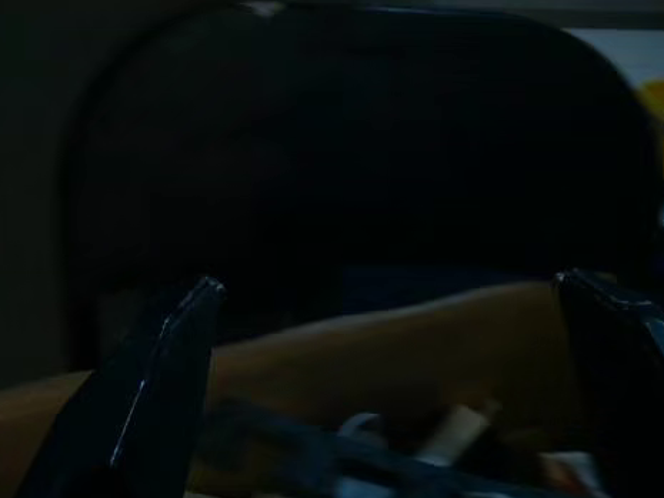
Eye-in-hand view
Let me know whether point [197, 373] is farther from the camera than 2 in. yes
From where the camera stands, is point [173, 451] or point [564, 56] closer? Tell me briefly. Point [173, 451] sits closer.
Camera distance of point [209, 286]? Answer in inches. Tell me briefly. Point [209, 286] sits about 4.0 in away.
How big is the depth gap between point [74, 147] and point [646, 337]? Answer in inches. Tell me briefly. About 11.2 in further away.
please estimate depth for point [594, 293]
Answer in inches. Tell me briefly. About 3.6 in from the camera.
